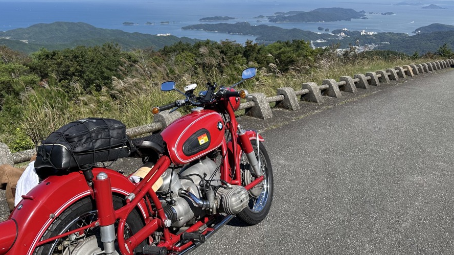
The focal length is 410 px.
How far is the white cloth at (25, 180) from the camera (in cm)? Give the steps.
Edges: (34, 160), (15, 206)
Actual size ≈ 33.0 cm
Size in the image = √((34 - 15)² + (206 - 160)²) = 50 px
Distance from the camera = focal length · actual size / size in the image = 410 · 33.0 / 50 = 270.6 cm
